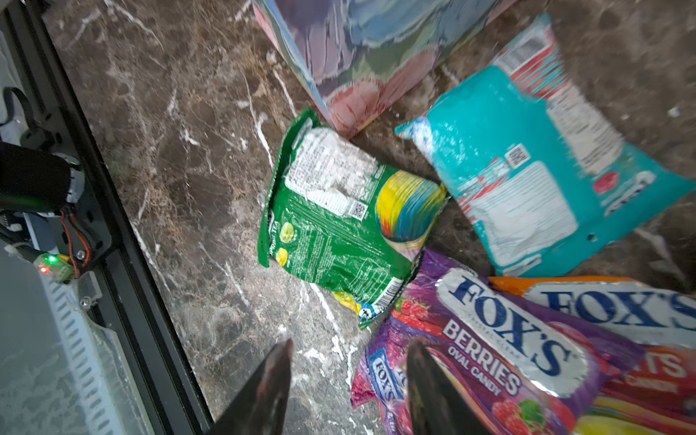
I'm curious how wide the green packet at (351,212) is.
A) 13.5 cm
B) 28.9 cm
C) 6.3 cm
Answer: A
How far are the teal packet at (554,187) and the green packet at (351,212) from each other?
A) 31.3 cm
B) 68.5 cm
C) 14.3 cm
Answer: C
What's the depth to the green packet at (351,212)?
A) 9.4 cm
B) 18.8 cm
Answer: B
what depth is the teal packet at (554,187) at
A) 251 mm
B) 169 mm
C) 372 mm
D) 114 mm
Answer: B
